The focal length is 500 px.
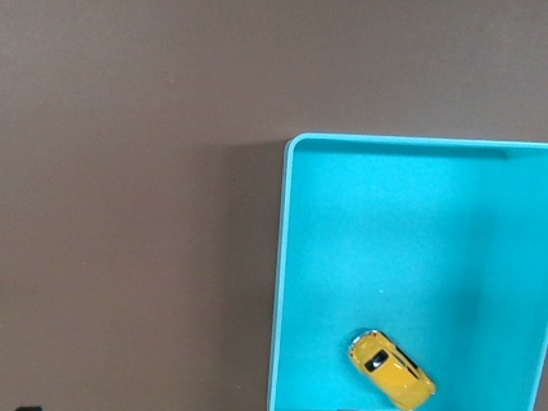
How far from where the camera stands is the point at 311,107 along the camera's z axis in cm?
48.9

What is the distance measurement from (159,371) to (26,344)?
5.79 inches

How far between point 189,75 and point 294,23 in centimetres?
10.8

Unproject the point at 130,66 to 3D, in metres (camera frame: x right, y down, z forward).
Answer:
(-0.135, -0.131, 0.465)

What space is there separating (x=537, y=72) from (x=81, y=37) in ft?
1.415

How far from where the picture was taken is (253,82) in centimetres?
47.9

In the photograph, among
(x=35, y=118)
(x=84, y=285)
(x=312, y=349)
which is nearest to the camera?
(x=35, y=118)

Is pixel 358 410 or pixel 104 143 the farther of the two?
pixel 358 410

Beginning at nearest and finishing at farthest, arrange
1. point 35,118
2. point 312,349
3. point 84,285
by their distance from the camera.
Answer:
1. point 35,118
2. point 84,285
3. point 312,349

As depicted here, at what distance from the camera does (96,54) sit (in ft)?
1.511

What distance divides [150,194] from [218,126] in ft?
0.311

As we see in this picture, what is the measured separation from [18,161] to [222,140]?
20.2 centimetres

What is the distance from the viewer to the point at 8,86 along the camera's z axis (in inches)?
17.99

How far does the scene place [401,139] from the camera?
40.3cm

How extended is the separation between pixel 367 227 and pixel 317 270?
0.067m

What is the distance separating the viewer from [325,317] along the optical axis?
0.530 metres

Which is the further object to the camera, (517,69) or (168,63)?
(517,69)

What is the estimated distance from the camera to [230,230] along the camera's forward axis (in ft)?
1.650

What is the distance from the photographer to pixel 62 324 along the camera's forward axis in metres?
0.503

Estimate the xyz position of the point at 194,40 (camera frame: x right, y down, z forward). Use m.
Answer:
(-0.075, -0.153, 0.467)

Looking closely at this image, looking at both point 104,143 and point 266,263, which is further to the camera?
point 266,263

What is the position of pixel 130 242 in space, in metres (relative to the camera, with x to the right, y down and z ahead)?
(-0.147, 0.037, 0.495)

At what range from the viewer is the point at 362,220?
0.515m
